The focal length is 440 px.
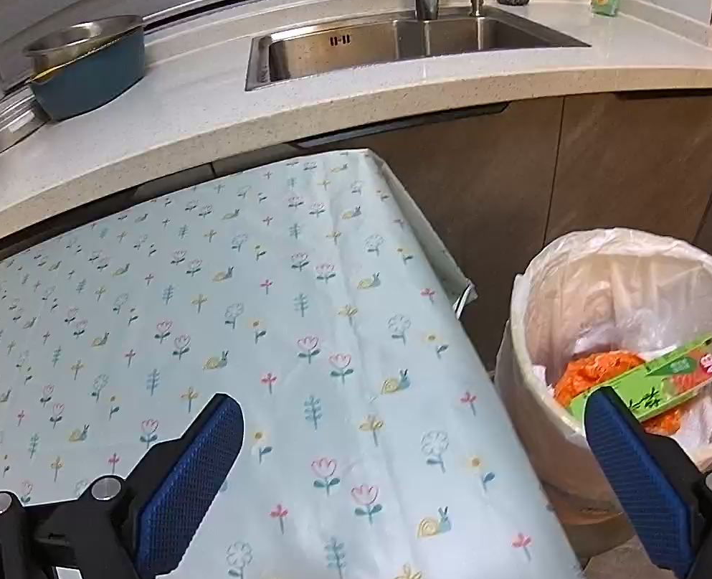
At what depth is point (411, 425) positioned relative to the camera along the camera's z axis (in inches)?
10.27

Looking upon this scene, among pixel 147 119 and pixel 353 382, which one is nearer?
pixel 353 382

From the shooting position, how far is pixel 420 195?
2.059 ft

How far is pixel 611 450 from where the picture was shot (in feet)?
0.290

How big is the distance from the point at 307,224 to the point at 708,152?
85.2 cm

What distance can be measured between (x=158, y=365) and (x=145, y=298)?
0.091 meters

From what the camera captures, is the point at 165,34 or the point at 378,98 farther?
the point at 165,34

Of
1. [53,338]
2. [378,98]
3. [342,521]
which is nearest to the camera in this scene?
[342,521]

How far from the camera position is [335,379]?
29.4 cm

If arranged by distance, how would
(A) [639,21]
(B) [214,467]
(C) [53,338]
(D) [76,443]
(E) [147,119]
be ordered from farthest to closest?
(A) [639,21]
(E) [147,119]
(C) [53,338]
(D) [76,443]
(B) [214,467]

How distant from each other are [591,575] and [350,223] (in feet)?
2.869

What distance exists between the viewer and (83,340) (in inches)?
14.21

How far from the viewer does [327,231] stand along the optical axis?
0.411 meters

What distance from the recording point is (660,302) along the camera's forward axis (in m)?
0.388

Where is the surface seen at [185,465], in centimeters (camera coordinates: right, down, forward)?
(-3.7, 3.8, 8.5)

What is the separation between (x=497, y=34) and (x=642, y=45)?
327 millimetres

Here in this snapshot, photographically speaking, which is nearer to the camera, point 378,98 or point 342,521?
point 342,521

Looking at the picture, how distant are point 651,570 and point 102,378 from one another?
1.043 meters

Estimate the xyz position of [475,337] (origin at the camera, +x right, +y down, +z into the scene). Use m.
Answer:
(0.249, 0.102, 0.900)

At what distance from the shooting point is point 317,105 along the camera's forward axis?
19.33 inches

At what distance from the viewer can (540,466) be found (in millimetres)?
344

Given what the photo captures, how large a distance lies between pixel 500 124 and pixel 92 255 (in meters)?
0.566

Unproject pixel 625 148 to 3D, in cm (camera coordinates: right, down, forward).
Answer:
(46.4, -24.4, 63.5)
